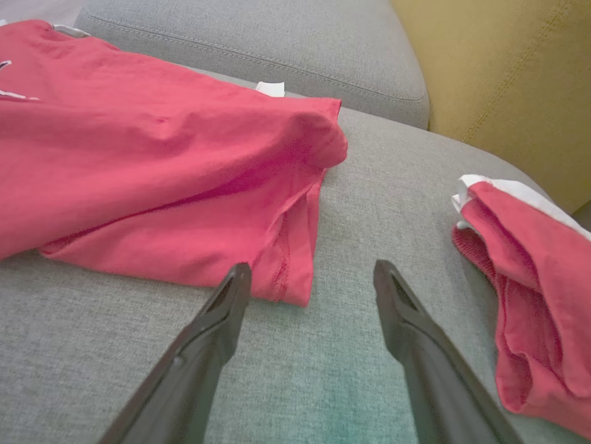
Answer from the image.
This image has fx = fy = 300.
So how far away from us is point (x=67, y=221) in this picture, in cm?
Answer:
around 12.8 cm
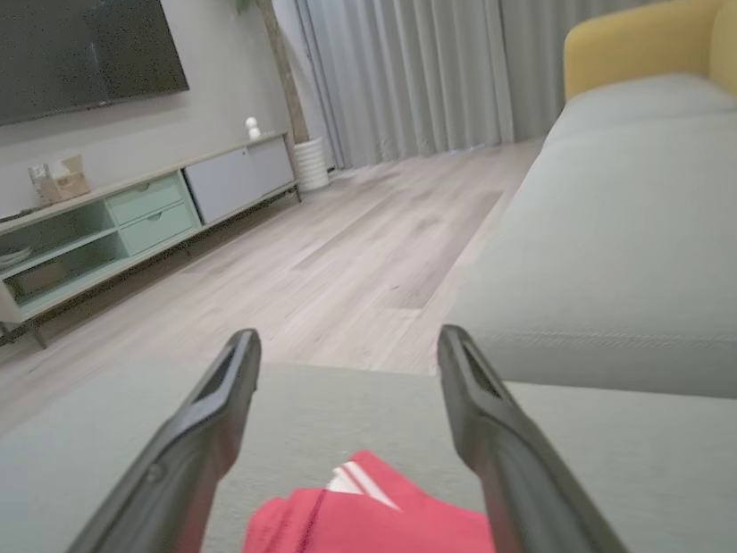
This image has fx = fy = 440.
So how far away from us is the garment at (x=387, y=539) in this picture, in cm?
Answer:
around 20.0 cm
